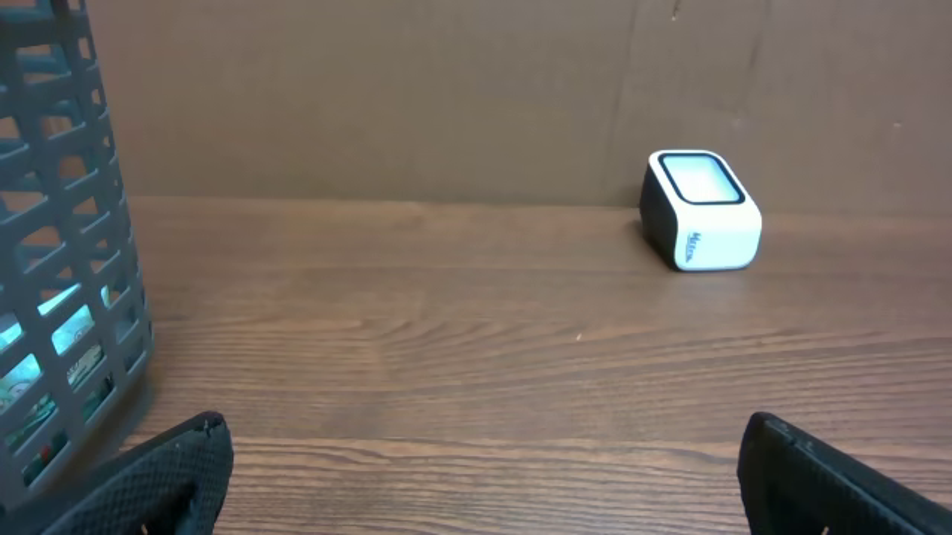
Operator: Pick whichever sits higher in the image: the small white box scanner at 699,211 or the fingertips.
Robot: the small white box scanner at 699,211
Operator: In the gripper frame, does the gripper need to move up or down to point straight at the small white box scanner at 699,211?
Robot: down
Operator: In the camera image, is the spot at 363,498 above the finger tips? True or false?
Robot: false
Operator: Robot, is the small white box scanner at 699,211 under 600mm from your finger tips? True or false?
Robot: true
